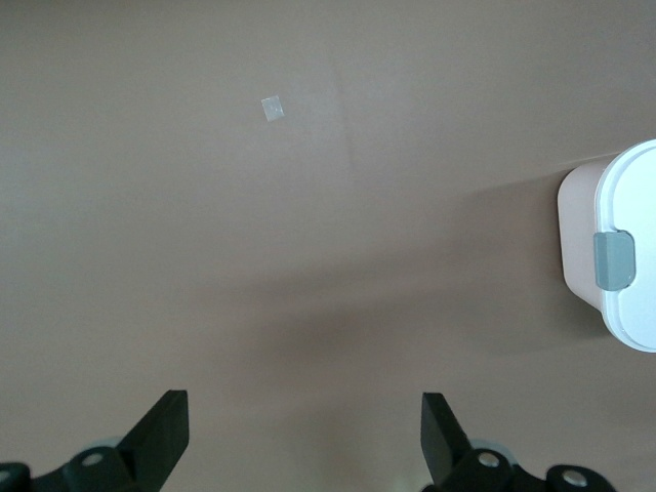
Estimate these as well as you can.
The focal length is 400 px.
Can you tell how far the point at (x=121, y=272) is from the camera? Somewhere near 59.8 centimetres.
Could you work out the distance between the point at (x=529, y=199) and the point at (x=462, y=234)? About 10.5 centimetres, straight-line.
Distance, the point at (x=31, y=69) to the point at (x=441, y=352)? 71.1 centimetres or so.
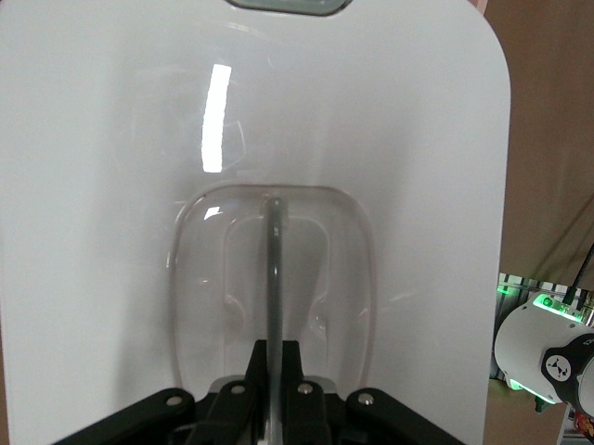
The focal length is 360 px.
Can you tell how far the point at (x=534, y=58) is from the camera? Somewhere near 58.8 centimetres.
Could you work out the distance between the point at (x=29, y=211) and the point at (x=534, y=58)? About 71.7 centimetres, straight-line.
Distance, the point at (x=563, y=343) to the point at (x=332, y=239)? 55.4 centimetres or so.
